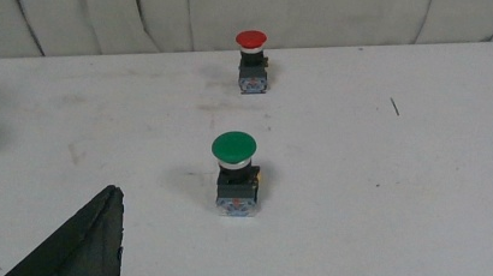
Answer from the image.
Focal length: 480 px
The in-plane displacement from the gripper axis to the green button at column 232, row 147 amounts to 3 cm left and 19 cm down.
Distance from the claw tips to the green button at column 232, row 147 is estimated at 32 cm.
